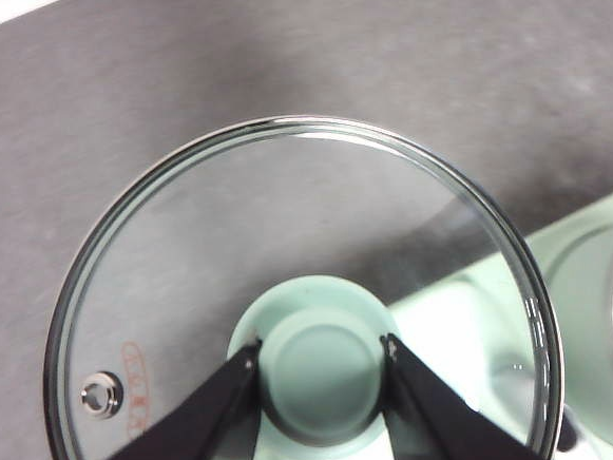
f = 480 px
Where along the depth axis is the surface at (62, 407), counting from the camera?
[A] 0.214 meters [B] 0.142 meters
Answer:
B
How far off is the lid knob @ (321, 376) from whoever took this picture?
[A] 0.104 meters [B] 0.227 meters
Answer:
A
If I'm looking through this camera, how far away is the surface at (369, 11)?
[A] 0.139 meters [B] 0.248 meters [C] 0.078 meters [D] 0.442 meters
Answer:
D
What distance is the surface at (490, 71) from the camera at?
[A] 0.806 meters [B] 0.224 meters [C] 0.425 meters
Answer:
C
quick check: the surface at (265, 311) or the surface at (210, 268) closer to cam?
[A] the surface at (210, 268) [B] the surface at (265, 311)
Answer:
B
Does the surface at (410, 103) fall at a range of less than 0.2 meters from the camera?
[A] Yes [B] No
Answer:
B
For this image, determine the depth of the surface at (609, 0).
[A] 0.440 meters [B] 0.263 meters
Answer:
A
